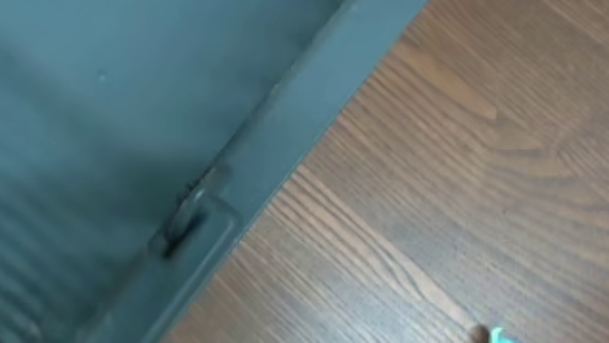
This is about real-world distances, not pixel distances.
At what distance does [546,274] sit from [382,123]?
0.15 m

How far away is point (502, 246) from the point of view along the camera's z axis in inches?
17.03

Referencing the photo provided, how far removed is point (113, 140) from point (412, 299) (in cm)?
22.3

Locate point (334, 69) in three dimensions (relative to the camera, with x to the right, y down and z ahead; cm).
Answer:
(0.8, -2.7, 17.2)

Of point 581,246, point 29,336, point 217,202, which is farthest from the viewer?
point 581,246

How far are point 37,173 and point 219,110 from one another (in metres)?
0.12

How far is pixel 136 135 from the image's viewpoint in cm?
39.6

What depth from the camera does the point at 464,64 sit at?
457 mm

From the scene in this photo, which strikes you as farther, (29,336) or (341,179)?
(341,179)

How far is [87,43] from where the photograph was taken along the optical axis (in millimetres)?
404

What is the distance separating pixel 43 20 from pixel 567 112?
1.197 feet

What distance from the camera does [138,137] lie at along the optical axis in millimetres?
396

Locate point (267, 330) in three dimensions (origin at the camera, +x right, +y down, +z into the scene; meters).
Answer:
(-0.025, 0.105, 0.404)

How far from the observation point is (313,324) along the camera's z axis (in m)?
0.41

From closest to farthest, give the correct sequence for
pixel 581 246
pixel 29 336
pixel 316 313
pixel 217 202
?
pixel 217 202, pixel 29 336, pixel 316 313, pixel 581 246

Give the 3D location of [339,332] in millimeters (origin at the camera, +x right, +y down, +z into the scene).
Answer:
(23, 107, 409)

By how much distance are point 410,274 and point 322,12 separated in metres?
0.18

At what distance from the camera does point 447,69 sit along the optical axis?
1.493 feet

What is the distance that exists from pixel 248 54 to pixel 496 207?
0.652 ft

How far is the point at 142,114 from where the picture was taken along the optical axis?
399 mm

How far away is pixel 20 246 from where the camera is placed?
1.226 feet

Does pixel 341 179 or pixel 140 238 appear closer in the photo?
pixel 140 238
